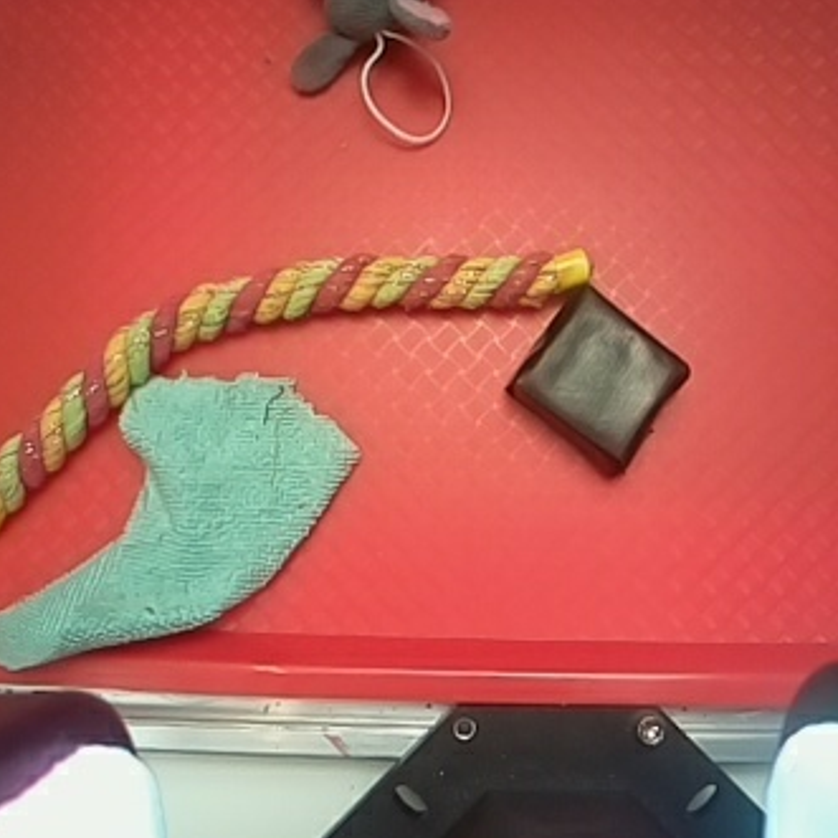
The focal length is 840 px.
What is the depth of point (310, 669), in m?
0.273
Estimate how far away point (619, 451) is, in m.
0.264
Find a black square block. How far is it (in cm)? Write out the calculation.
Pixel: (601, 381)
Edge pixels: (543, 335), (652, 422)
Span in pixels = √((652 − 543)² + (422 − 335)²) = 139 px
True span ≈ 4.4 cm
Distance = focal length × true span ÷ span in pixels = 840 × 4.4 ÷ 139 = 26.6 cm
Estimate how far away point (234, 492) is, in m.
0.281
